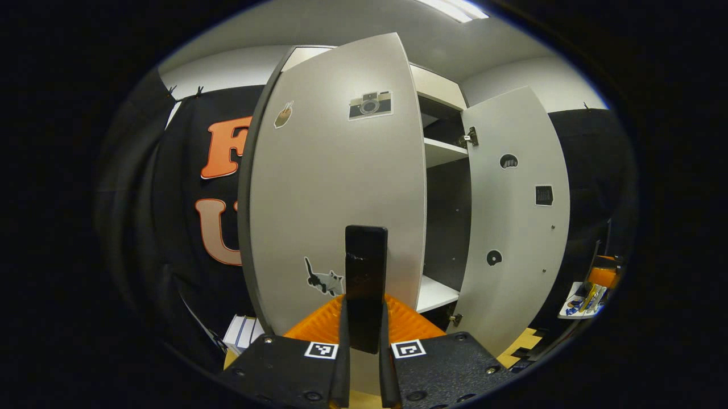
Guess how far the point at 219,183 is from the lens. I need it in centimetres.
56 cm
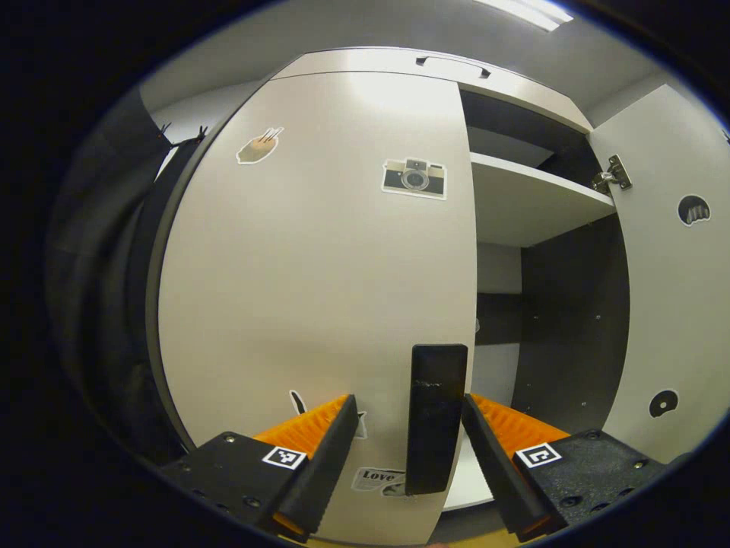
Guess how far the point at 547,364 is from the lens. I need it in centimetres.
33 cm
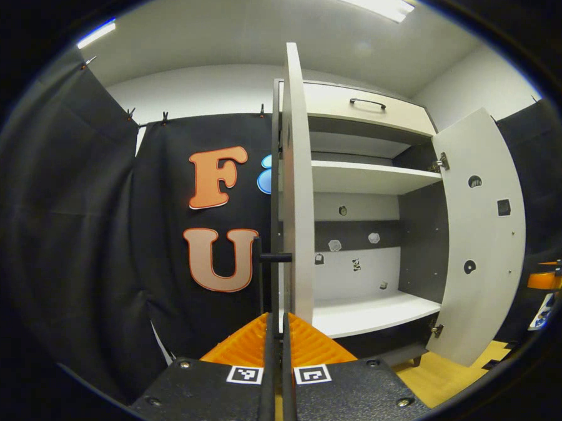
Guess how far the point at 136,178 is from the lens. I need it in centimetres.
68 cm
